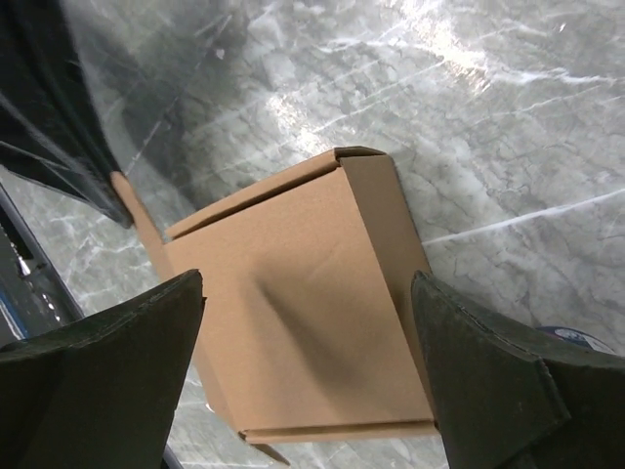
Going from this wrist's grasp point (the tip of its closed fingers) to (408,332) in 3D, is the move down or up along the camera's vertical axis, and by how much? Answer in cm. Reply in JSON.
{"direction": "down", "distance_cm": 1.9}

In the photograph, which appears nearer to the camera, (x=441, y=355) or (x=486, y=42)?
(x=441, y=355)

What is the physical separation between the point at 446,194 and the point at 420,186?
13mm

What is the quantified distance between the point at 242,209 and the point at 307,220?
34 millimetres

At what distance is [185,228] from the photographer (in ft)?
0.596

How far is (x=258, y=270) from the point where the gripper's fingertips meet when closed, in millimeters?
26

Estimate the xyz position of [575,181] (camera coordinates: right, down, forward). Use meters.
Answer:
(0.109, -0.022, 0.162)

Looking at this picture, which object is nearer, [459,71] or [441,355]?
[441,355]

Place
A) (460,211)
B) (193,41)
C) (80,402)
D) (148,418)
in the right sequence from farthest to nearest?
(193,41) → (460,211) → (148,418) → (80,402)

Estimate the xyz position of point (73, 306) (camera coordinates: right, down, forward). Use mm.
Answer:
(-221, 67, 343)

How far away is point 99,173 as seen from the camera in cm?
20.0

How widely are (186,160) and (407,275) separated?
168mm

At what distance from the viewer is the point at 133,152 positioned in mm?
274

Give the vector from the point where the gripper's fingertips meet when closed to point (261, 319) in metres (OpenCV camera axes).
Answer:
(-0.020, 0.020, 0.019)

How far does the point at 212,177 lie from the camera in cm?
24.6

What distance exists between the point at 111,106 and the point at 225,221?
176 mm

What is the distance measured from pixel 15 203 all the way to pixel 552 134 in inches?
16.91

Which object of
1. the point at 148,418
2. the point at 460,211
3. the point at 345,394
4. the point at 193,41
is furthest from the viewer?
the point at 193,41

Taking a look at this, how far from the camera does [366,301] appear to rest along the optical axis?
5.69 inches

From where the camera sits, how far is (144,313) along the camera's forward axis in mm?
100

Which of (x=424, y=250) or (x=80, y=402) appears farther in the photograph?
(x=424, y=250)

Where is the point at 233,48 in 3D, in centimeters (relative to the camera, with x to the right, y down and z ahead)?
(-5.0, -10.7, 22.3)

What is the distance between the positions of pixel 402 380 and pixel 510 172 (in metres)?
0.103

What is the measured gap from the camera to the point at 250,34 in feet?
0.711

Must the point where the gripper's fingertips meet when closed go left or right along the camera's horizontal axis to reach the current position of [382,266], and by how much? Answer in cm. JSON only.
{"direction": "right", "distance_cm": 2.8}

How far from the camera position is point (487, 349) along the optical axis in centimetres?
8.1

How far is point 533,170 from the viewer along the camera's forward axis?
0.552ft
